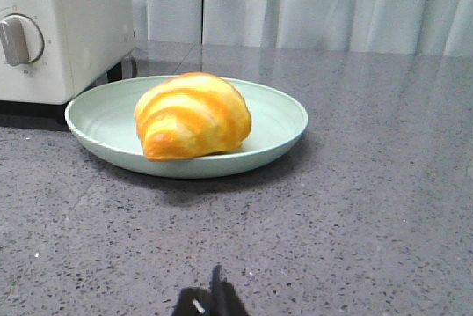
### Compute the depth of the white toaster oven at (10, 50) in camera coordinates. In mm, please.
Around 326 mm

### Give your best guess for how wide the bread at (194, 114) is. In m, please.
Around 0.075 m

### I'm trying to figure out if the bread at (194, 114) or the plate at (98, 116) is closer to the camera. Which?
The bread

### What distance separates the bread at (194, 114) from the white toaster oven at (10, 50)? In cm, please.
Around 16.1 cm

